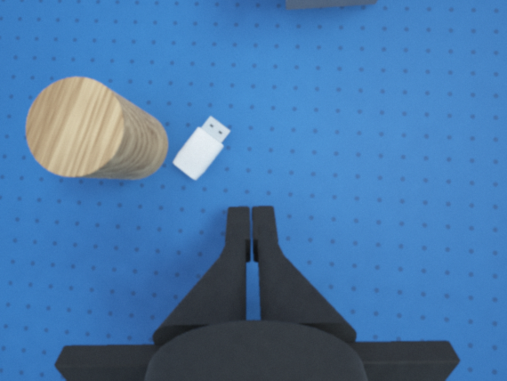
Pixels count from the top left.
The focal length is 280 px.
Relative to the TCP, is the cylinder at pixel x=93, y=133 off to the right? Write 1 for yes and 0 for no. 0
Relative to the TCP, is the plug at pixel x=202, y=148 off to the right? Write 1 for yes and 0 for no. 0
Relative to the TCP, is pixel x=337, y=78 off to the right? Write 1 for yes and 0 for no. 1
Relative to the TCP, is pixel x=503, y=3 off to the right? Write 1 for yes and 0 for no. 1
How far off is the cylinder at pixel x=93, y=133 from whoever took this picture? Measure in inches. Just the number. 4.3
Distance of the plug at pixel x=202, y=148 from the lens? Measure in inches. Just the number. 6.0
What forward advance puts the fingertips level with pixel x=337, y=78? Measure in inches. Just the number. 2.2
